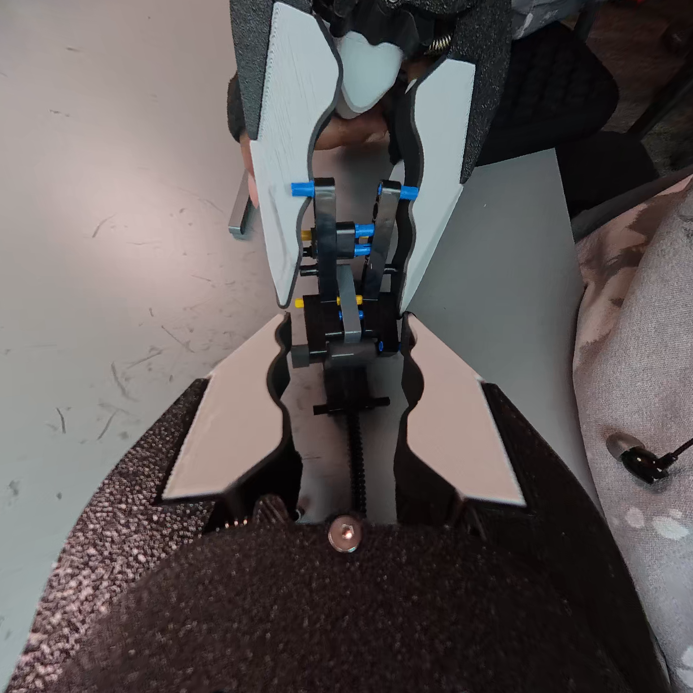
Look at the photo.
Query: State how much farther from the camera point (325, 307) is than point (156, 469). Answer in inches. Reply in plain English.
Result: 3 in behind.
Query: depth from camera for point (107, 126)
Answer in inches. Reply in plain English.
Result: Its depth is about 9 in.
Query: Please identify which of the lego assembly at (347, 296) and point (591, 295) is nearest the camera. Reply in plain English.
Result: The lego assembly at (347, 296).
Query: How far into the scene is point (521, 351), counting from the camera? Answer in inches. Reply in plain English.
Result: Its depth is about 7 in.
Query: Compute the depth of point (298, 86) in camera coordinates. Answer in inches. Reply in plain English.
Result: Approximately 4 in.
